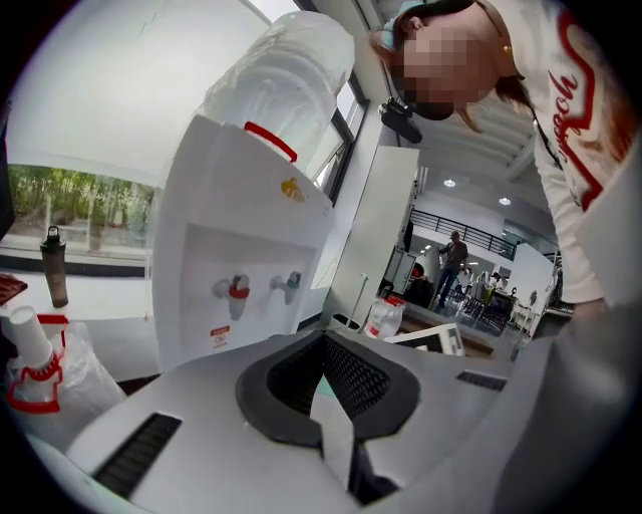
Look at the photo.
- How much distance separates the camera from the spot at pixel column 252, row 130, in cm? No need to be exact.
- Estimated at 17 cm.
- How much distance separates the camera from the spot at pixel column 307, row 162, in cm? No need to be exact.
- Estimated at 29 cm.
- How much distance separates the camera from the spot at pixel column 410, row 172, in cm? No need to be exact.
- Estimated at 112 cm.
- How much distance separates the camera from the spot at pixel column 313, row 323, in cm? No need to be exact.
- Estimated at 133 cm.
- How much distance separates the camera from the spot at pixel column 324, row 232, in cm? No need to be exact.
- Estimated at 32 cm.
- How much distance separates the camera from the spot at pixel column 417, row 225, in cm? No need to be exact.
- Estimated at 693 cm.
